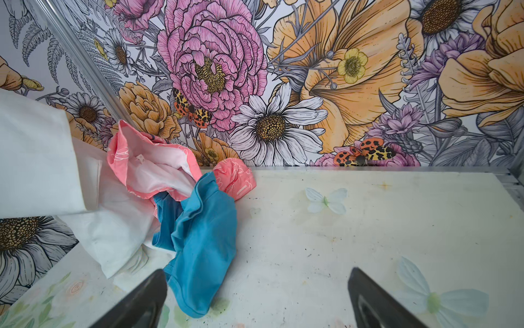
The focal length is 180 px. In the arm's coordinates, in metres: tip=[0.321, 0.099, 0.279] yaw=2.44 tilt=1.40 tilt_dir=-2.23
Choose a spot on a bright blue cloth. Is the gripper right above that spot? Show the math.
Bright blue cloth: pixel (204, 227)
Where the gripper would land: below the image
Error right in the image ≈ -0.139 m
Error up in the image ≈ 0.173 m
Image right, in the arm's axes = (cos(yaw), sin(yaw)) = (cos(2.44), sin(2.44)) = (-0.764, 0.645)
Image up, in the arm's axes = (-sin(yaw), cos(yaw)) = (-0.645, -0.764)
Move = error right × image right + error up × image up = -0.139 × (-0.764, 0.645) + 0.173 × (-0.645, -0.764) = (-0.005, -0.222) m
Target = tip + move = (0.321, 0.099) + (-0.005, -0.222) = (0.316, -0.123) m
Length of the move = √((-0.005)² + (-0.222)²) = 0.222 m
Lined up (within 0.02 m)? 0.222 ≥ 0.02, so no
